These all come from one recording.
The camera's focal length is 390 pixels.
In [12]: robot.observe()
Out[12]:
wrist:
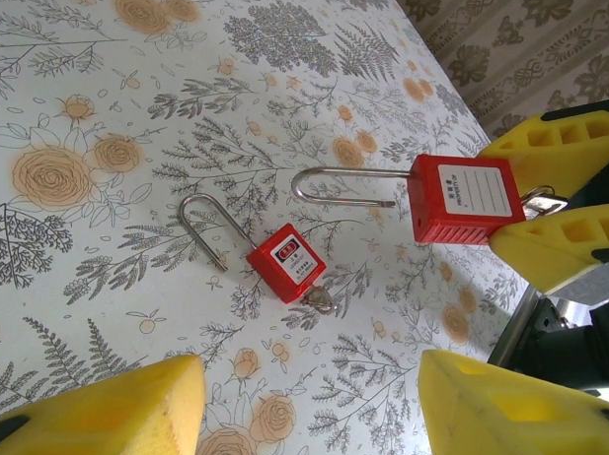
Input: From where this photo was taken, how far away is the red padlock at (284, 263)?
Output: 268 millimeters
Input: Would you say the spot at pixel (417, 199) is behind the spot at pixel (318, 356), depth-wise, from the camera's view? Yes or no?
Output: No
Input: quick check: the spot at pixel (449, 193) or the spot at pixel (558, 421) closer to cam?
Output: The spot at pixel (558, 421)
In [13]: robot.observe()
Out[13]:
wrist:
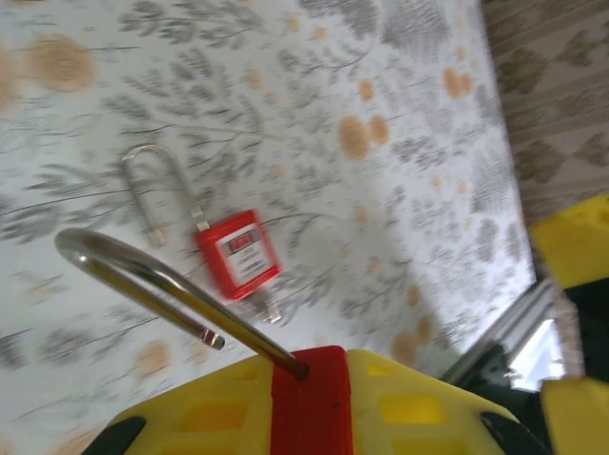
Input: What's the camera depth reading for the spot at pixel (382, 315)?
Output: 341 millimeters
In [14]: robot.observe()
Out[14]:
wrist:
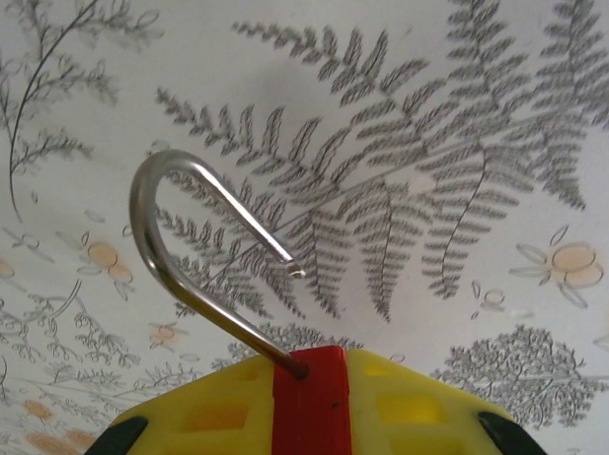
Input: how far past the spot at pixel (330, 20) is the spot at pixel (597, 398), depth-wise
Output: 53 millimeters
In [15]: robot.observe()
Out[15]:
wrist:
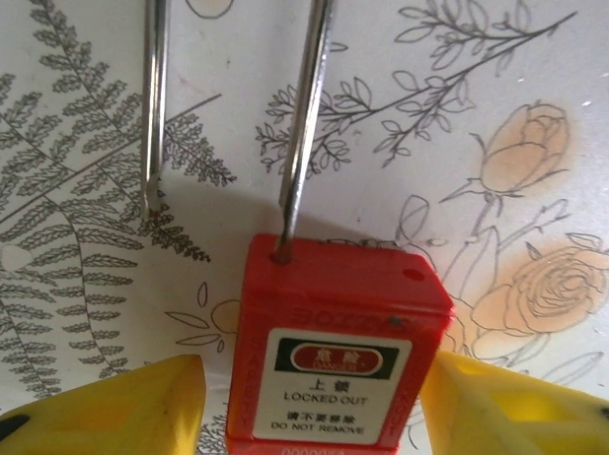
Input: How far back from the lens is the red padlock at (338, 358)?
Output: 72 millimeters
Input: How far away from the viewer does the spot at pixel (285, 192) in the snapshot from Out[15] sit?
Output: 78 millimeters
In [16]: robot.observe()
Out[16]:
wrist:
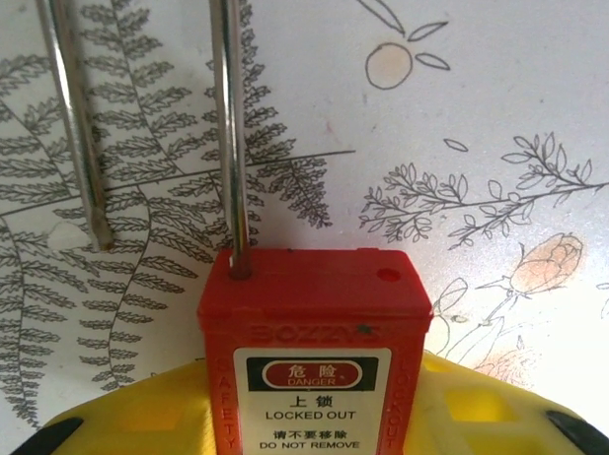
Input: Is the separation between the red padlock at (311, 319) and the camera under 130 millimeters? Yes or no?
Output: Yes
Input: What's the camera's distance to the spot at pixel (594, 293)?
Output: 102 millimeters
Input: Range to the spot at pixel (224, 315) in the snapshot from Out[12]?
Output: 250 millimeters
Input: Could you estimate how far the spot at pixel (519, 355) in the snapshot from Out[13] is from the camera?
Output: 522 millimeters
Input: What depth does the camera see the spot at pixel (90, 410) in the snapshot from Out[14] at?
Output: 225 millimeters
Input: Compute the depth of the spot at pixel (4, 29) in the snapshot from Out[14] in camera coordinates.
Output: 100 millimeters
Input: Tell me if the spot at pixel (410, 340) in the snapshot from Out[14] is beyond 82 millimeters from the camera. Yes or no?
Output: Yes
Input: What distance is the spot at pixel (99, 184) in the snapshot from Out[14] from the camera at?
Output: 124 millimeters
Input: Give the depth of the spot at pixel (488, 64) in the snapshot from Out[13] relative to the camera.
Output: 555 millimeters
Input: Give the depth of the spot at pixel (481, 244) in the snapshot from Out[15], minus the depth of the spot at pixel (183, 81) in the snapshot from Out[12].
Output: -225 millimeters
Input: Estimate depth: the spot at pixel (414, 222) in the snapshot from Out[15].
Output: 83 millimeters
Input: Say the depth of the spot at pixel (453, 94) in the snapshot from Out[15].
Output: 71 millimeters
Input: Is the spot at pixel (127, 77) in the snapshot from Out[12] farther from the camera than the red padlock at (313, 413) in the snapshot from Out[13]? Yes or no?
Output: Yes
